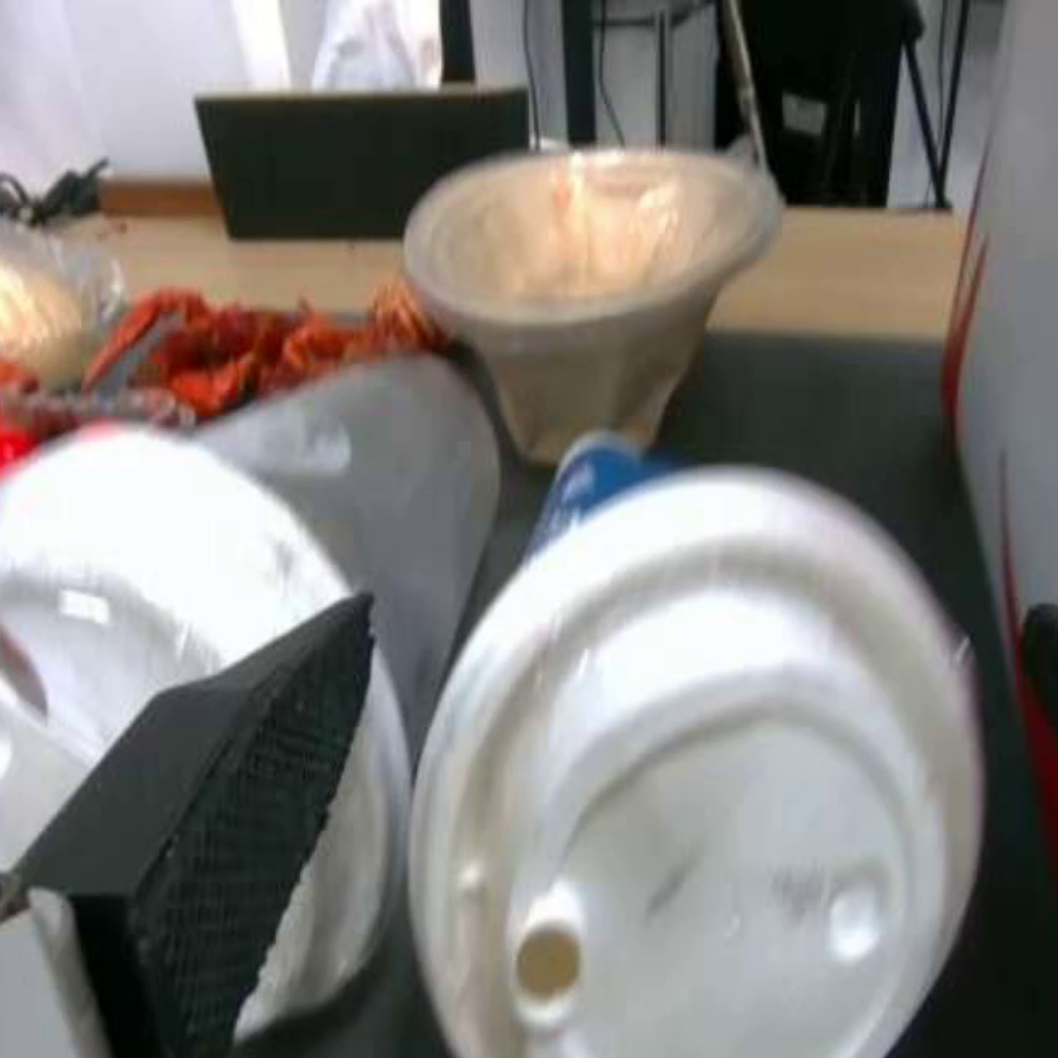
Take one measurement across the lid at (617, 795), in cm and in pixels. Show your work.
True size ~ 9.0 cm
Edges: (416, 795), (982, 795)
Size in pixels = 982 - 416 = 566 px
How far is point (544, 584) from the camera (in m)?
0.114
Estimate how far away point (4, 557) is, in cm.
12.3
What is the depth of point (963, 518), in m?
0.290
